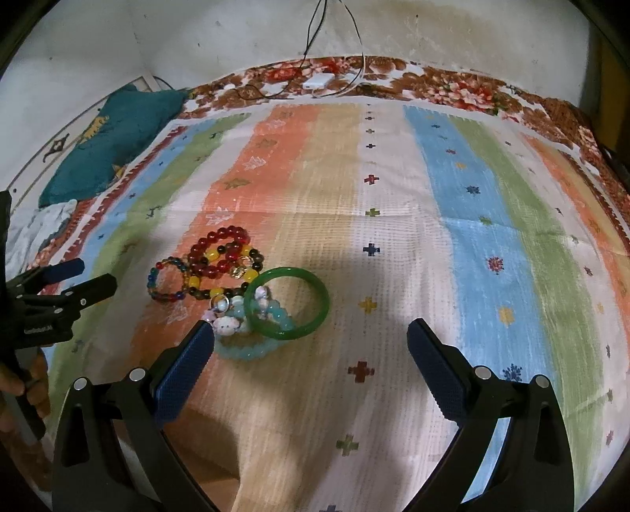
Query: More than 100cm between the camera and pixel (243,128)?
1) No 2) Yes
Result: 1
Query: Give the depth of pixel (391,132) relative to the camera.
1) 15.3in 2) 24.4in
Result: 1
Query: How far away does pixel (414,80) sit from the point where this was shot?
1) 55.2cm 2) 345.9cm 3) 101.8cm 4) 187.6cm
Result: 1
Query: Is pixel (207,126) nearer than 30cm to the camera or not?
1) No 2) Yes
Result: 1
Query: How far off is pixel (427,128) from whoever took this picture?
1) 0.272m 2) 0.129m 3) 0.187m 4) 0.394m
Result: 4
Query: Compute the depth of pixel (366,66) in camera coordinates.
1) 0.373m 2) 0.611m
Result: 2
